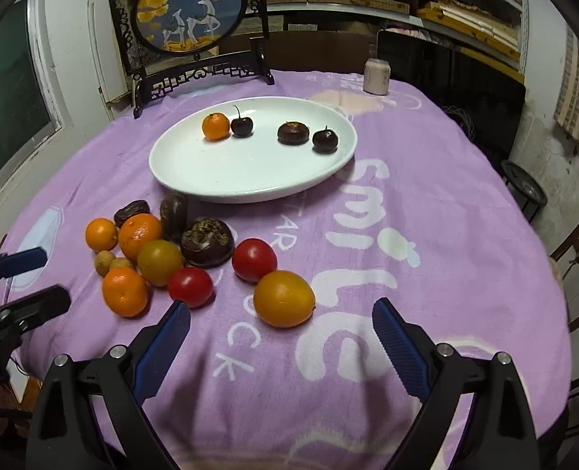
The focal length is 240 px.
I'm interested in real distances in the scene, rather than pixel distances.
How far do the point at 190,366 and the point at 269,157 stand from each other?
0.768ft

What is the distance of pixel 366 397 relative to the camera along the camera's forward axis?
113mm

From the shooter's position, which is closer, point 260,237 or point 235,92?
point 260,237

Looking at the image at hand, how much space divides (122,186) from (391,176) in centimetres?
34.3

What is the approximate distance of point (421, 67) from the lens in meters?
2.172

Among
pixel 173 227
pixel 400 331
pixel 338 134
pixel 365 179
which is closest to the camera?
pixel 400 331

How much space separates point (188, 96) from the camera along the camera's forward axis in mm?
528

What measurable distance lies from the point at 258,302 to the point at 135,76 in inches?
27.83

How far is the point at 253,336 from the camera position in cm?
14.7

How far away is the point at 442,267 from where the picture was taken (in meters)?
0.171

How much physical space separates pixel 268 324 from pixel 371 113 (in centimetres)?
39.5

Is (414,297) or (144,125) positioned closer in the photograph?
(414,297)

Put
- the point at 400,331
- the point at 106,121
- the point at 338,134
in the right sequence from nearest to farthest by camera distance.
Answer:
the point at 400,331, the point at 338,134, the point at 106,121

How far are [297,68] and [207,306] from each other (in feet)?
4.258

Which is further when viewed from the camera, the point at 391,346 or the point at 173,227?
the point at 173,227

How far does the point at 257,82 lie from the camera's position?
563 mm

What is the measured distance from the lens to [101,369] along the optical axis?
0.050m

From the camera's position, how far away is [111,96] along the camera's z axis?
1021 millimetres

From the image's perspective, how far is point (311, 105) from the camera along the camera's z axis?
0.327 metres

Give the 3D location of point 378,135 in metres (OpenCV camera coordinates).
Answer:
(0.134, -0.151, 0.320)

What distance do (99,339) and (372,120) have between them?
1.531 ft

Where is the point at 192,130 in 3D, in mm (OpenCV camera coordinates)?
(-147, -159, 314)

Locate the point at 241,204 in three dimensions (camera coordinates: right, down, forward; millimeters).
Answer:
(-46, -30, 227)
